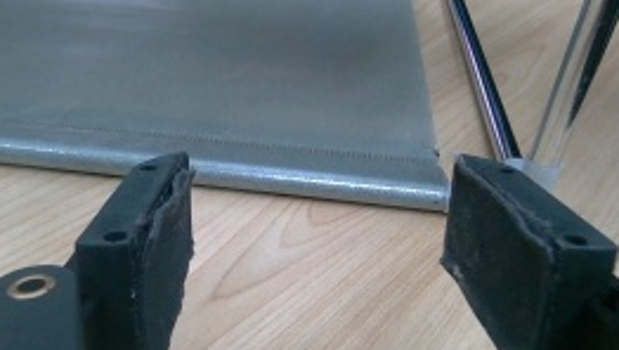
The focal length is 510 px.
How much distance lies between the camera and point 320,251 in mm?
178

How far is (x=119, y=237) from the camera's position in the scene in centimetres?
7.1

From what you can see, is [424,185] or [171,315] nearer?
[171,315]

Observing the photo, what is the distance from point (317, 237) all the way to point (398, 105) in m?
0.096

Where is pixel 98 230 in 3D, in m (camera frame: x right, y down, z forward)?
(-0.030, 0.008, 0.071)

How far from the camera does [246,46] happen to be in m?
0.289

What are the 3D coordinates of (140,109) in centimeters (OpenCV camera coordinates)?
(-7.9, -3.0, 23.5)

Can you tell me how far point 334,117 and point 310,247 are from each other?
80 mm

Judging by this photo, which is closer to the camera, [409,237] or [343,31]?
[409,237]

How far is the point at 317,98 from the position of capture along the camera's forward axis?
0.251 m

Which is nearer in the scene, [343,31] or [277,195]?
[277,195]

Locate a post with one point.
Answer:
[598, 8]

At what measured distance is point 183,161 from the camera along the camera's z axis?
0.318 ft

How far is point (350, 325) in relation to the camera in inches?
6.16

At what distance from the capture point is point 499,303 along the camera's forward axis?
8.5 centimetres

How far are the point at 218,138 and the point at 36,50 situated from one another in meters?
0.134

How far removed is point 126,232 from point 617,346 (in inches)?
2.57

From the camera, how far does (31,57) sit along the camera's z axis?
0.266 metres
